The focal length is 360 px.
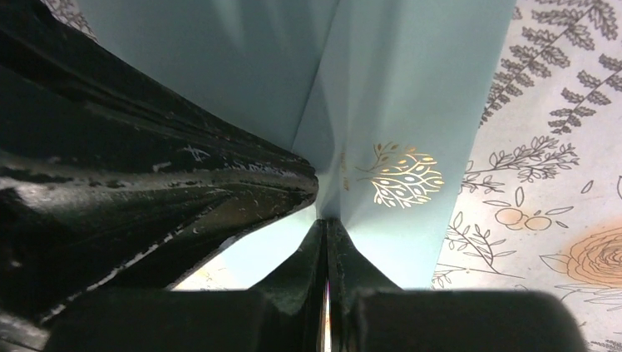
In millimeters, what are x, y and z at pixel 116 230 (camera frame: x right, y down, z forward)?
(-45, 13, 85)

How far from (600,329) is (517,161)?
0.408ft

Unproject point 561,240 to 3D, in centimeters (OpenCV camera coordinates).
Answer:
(9.2, 2.4, 12.5)

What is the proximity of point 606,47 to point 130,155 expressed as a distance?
4.04 inches

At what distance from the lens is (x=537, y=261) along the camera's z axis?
0.137m

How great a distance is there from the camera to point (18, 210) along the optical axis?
70 millimetres

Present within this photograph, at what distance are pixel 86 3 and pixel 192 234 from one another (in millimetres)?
69

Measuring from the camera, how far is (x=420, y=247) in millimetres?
146

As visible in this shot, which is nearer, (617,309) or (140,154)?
(140,154)

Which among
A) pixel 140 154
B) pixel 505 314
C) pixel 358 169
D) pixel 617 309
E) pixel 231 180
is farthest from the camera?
pixel 617 309

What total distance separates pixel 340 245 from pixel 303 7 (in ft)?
0.219

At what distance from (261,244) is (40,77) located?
0.412ft

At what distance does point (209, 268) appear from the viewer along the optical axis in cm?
21.2

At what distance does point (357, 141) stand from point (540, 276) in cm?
10.2

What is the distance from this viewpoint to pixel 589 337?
6.71 inches

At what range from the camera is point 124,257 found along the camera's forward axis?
3.32 inches

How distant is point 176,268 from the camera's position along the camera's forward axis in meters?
0.104

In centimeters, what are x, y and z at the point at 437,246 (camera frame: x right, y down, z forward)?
(5.2, 2.9, 14.3)

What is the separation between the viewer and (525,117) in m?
0.094

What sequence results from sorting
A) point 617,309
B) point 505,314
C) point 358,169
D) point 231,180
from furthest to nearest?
point 617,309, point 358,169, point 231,180, point 505,314

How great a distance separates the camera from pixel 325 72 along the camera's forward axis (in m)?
0.099

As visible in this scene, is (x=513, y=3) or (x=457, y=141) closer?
(x=513, y=3)

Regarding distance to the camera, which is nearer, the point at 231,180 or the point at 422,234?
the point at 231,180
